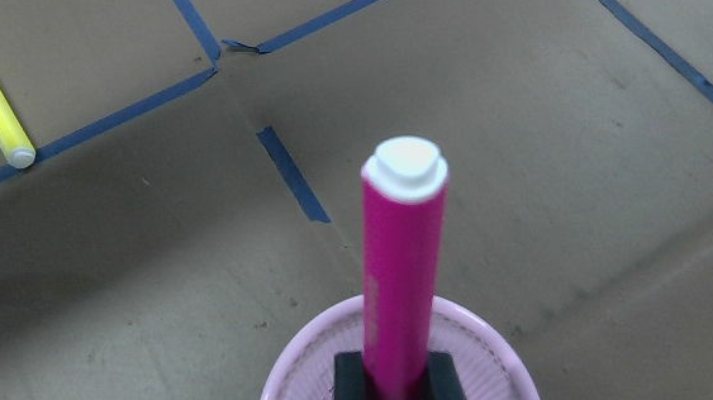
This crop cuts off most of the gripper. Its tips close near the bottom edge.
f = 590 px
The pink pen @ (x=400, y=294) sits 57 millimetres from the gripper's fingertips.
